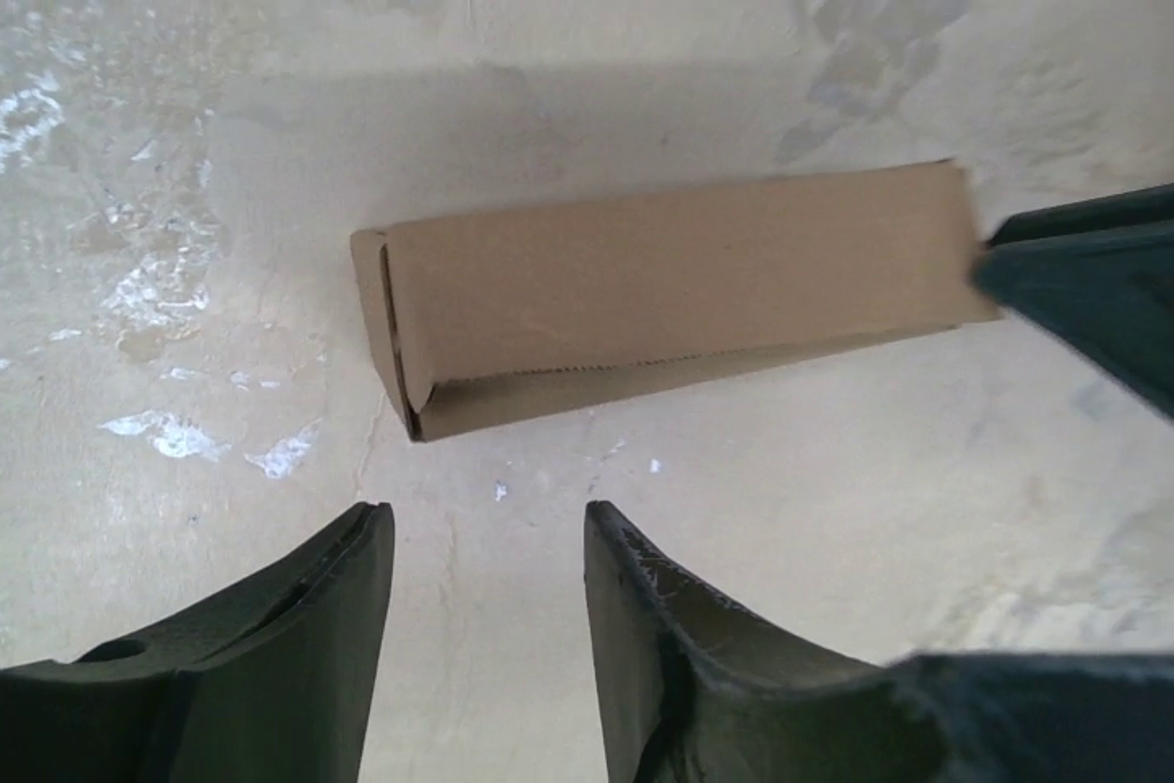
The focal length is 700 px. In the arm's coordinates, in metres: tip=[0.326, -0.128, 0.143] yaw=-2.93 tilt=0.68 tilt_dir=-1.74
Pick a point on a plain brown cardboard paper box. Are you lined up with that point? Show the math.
Plain brown cardboard paper box: at (571, 305)
Where the gripper would land if lowered vertically: (402, 395)
Error right in the image ≈ 0.026 m
Error up in the image ≈ 0.043 m
Image right, in the arm's axes = (cos(yaw), sin(yaw)) = (cos(-2.93), sin(-2.93)) = (-0.978, -0.210)
Image up, in the arm's axes = (-sin(yaw), cos(yaw)) = (0.210, -0.978)
Move = error right × image right + error up × image up = 0.026 × (-0.978, -0.210) + 0.043 × (0.210, -0.978) = (-0.016, -0.048) m
New position = tip + move = (0.326, -0.128) + (-0.016, -0.048) = (0.310, -0.176) m
Length of the move = √((-0.016)² + (-0.048)²) = 0.051 m
Lined up (within 0.02 m)? 0.051 ≥ 0.02, so no
